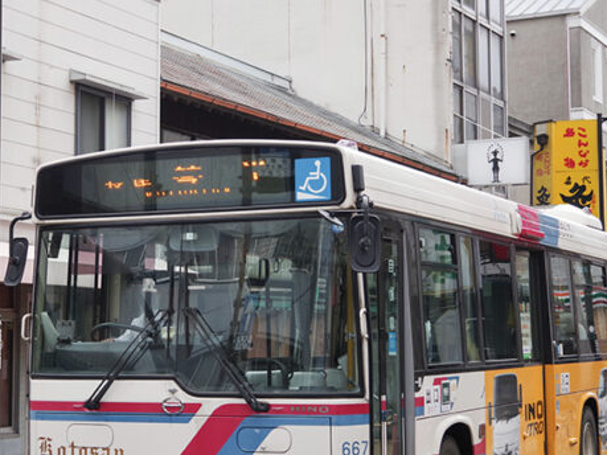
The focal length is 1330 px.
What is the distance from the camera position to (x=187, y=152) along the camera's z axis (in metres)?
9.56

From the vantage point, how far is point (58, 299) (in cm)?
954

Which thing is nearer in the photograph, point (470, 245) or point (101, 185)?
point (101, 185)

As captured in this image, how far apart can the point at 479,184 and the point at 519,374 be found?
74.8ft

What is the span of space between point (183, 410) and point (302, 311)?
1.05m

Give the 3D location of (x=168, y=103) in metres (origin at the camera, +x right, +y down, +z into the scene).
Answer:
(-2.24, -2.05, 21.99)

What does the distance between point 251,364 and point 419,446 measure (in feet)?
5.31

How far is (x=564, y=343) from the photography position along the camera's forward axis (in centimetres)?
1418

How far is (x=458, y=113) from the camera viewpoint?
36.3 m

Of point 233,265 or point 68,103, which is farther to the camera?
point 68,103

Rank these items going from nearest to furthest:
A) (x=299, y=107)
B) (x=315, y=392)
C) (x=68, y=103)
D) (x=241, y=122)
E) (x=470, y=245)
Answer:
(x=315, y=392), (x=470, y=245), (x=68, y=103), (x=241, y=122), (x=299, y=107)

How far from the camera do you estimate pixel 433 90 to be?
1382 inches

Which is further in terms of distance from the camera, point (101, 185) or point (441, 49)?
point (441, 49)

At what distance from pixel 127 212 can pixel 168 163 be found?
46 centimetres

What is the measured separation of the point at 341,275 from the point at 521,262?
452 cm

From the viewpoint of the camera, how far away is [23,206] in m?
17.0

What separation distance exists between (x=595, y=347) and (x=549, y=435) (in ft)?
7.75

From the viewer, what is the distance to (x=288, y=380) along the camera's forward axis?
29.1 ft

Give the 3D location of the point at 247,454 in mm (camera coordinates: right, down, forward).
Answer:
(-369, 1495, 8836)

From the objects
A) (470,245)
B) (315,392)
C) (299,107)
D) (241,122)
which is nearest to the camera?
(315,392)

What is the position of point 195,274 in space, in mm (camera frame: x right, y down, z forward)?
(-745, 323, 9141)

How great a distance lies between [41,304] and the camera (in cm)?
962

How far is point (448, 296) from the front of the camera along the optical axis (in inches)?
427
